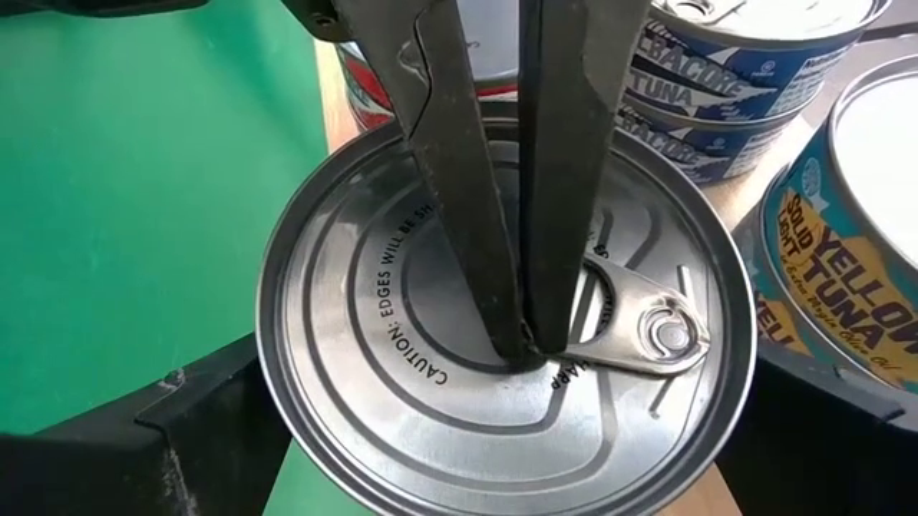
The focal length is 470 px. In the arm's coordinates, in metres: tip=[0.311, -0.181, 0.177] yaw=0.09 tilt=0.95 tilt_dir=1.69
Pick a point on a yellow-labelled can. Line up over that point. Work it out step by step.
Yellow-labelled can: at (846, 273)
Spot straight below the gripper: (503, 337)
Gap right in the picture ≈ 0.073 m
Gap up in the picture ≈ 0.006 m
Picture right, in the arm's axes = (cos(yaw), sin(yaw)) = (cos(0.09), sin(0.09)) = (0.996, 0.090)
Picture up, in the arm's axes = (-sin(yaw), cos(yaw)) = (-0.090, 0.996)
Move = gap right × picture right + gap up × picture up = 0.073 × (0.996, 0.090) + 0.006 × (-0.090, 0.996) = (0.072, 0.013) m
Target = tip + move = (0.311, -0.181) + (0.072, 0.013) = (0.383, -0.168) m
Distance to move = √(0.072² + 0.013²) = 0.073 m
Lined up before moving (within 0.02 m)? 0.073 ≥ 0.02, so no
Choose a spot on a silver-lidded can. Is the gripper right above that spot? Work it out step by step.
Silver-lidded can: at (429, 357)
Spot straight below the gripper: (503, 337)
Gap right in the picture ≈ -0.014 m
Gap up in the picture ≈ -0.016 m
Picture right, in the arm's axes = (cos(yaw), sin(yaw)) = (cos(0.09), sin(0.09)) = (0.996, 0.090)
Picture up, in the arm's axes = (-sin(yaw), cos(yaw)) = (-0.090, 0.996)
Move = gap right × picture right + gap up × picture up = -0.014 × (0.996, 0.090) + (-0.016) × (-0.090, 0.996) = (-0.013, -0.017) m
Target = tip + move = (0.311, -0.181) + (-0.013, -0.017) = (0.298, -0.198) m
Distance to move = √((-0.013)² + (-0.017)²) = 0.021 m
Lined up (within 0.02 m)? 0.021 ≥ 0.02, so no
